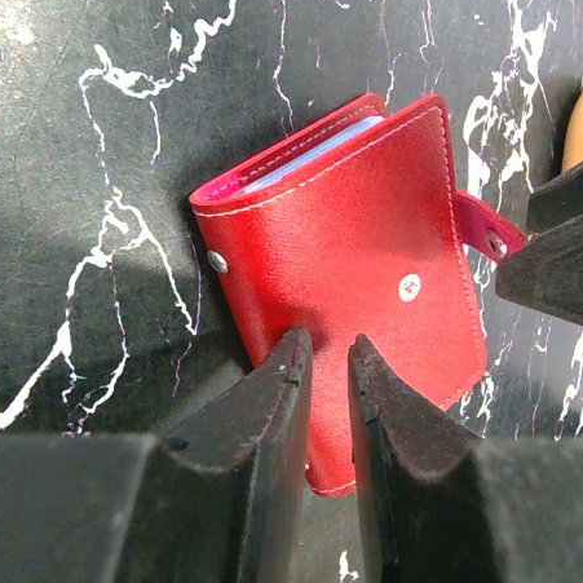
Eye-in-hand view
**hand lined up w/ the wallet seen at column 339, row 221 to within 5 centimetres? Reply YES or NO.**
YES

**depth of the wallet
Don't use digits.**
fourteen centimetres

